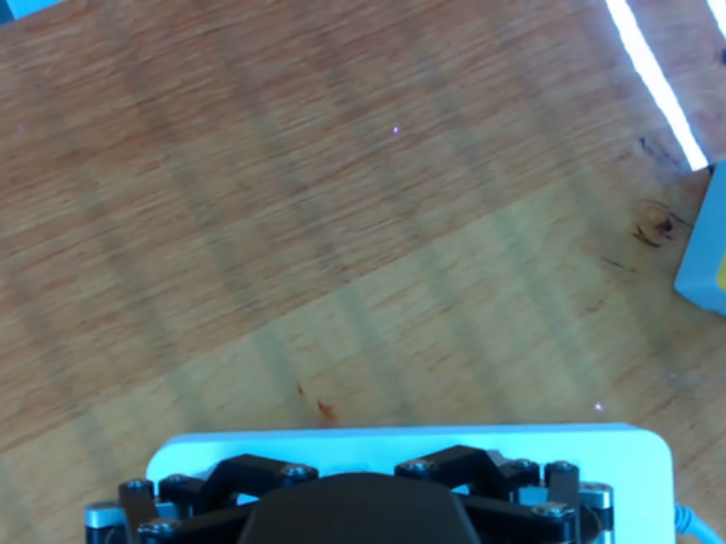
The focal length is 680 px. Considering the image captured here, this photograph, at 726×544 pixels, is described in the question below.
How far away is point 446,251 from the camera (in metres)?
0.308

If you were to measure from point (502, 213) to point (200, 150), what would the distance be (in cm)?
13.8

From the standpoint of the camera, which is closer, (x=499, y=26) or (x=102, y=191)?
(x=102, y=191)

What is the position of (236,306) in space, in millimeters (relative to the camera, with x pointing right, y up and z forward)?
(-55, -15, 295)

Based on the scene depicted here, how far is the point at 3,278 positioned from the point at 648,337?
0.283 m

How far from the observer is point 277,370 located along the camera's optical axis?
0.294m

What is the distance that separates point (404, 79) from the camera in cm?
31.4

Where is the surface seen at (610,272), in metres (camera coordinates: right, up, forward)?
(0.114, 0.000, 0.316)

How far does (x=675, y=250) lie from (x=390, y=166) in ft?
0.455

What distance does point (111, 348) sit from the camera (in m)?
0.287

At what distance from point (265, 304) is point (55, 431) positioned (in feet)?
0.328

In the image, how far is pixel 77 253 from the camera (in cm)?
29.0

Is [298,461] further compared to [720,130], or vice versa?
[720,130]

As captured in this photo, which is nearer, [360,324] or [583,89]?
[360,324]

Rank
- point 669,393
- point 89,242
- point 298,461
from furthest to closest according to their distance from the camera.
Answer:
point 669,393 > point 89,242 > point 298,461

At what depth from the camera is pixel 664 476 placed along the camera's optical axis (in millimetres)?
277

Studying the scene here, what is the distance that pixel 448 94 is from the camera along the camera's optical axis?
31.6cm

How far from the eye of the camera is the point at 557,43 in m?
0.324

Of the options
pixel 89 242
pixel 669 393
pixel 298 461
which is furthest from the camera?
pixel 669 393

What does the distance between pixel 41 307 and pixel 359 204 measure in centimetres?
14.1

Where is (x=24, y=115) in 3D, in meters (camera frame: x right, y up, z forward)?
(-0.144, 0.067, 0.293)

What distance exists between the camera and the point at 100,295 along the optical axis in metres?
0.289

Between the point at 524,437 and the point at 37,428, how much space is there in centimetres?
19.8
